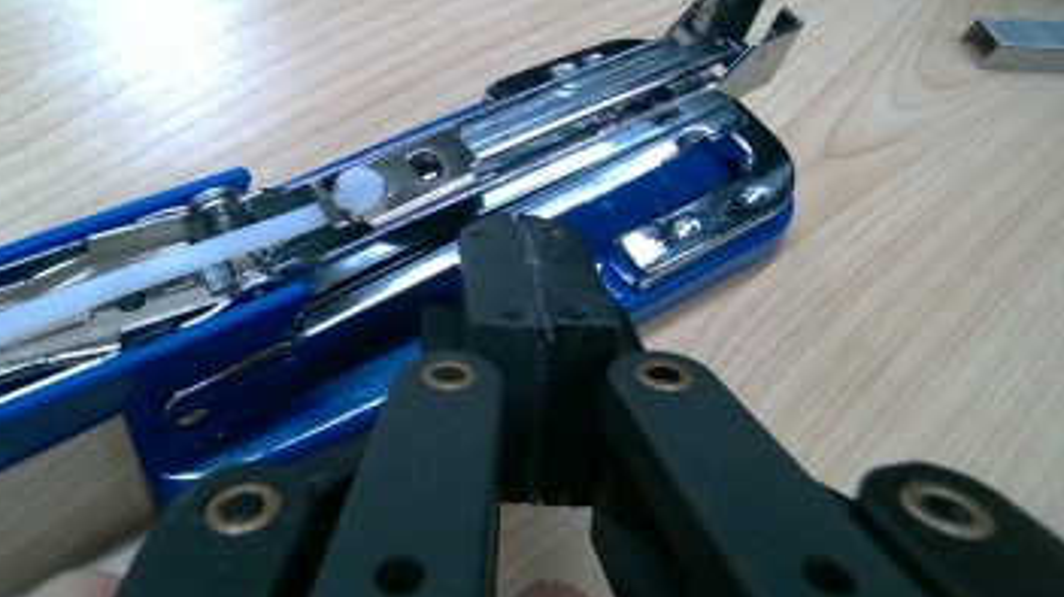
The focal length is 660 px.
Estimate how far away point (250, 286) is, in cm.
8.9
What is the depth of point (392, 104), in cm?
15.5
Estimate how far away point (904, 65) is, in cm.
17.7
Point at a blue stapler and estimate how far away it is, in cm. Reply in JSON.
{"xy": [204, 313], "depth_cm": 8.6}
